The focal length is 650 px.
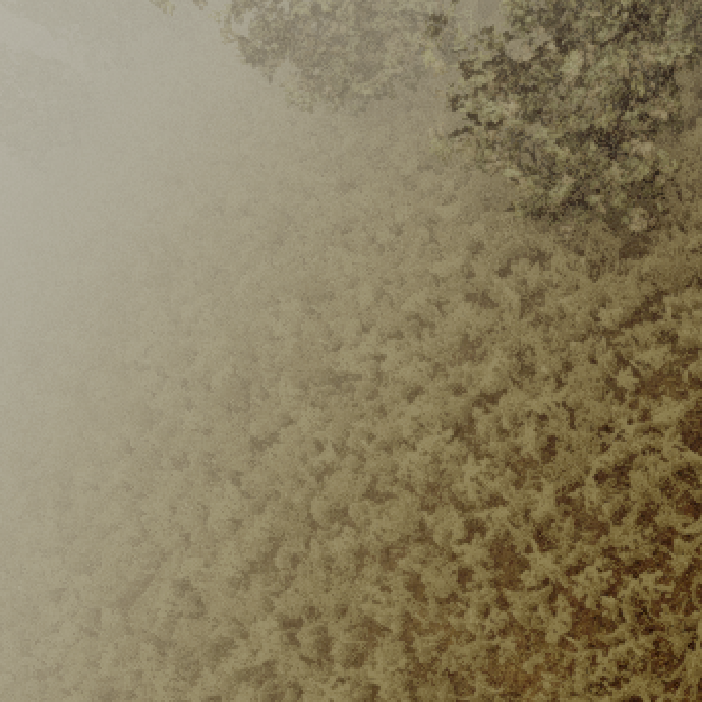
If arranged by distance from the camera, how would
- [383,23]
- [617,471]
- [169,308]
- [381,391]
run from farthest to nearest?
[169,308], [383,23], [381,391], [617,471]

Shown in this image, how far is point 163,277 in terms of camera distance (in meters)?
18.8

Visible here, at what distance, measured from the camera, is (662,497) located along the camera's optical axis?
7485mm

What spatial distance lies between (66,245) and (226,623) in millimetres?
17986

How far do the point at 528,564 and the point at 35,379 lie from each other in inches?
646

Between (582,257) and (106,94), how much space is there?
86.8ft

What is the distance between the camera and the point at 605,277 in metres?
9.51

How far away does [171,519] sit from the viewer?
12.1m

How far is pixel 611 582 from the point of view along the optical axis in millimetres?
7106

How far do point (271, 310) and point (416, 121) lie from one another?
534 cm

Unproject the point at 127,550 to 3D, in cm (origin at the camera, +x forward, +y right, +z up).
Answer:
(1296, -430, -397)

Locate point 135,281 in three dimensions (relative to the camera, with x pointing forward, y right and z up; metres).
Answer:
(19.06, -5.62, 1.65)

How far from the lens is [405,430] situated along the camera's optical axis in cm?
997

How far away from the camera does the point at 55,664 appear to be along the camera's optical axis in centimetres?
1288

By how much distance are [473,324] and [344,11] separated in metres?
6.14

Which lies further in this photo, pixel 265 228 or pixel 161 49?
pixel 161 49

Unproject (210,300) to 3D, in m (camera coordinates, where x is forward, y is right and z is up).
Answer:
(16.45, -3.19, 1.04)

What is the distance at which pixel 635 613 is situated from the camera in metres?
6.88

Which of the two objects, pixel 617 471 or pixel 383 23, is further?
pixel 383 23

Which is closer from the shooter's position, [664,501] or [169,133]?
[664,501]

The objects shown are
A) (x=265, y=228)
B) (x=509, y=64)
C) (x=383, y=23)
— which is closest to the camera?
(x=509, y=64)

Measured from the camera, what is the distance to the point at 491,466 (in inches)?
349
